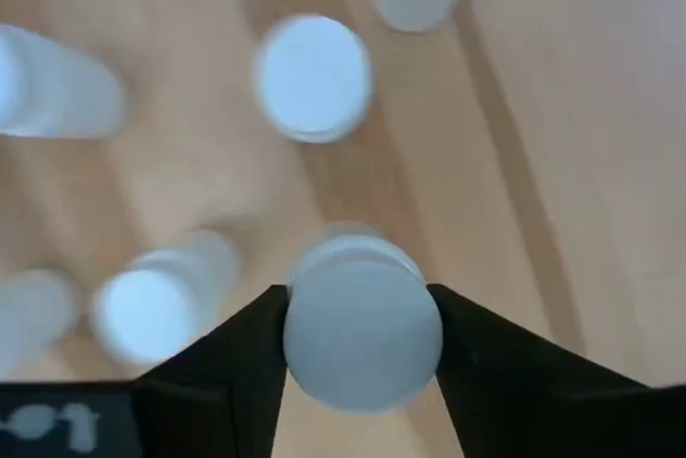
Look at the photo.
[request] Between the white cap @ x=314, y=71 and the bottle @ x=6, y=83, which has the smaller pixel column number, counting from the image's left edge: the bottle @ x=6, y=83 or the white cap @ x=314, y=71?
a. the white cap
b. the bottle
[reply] b.
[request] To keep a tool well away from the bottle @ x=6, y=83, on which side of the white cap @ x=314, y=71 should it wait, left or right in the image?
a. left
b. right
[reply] b.
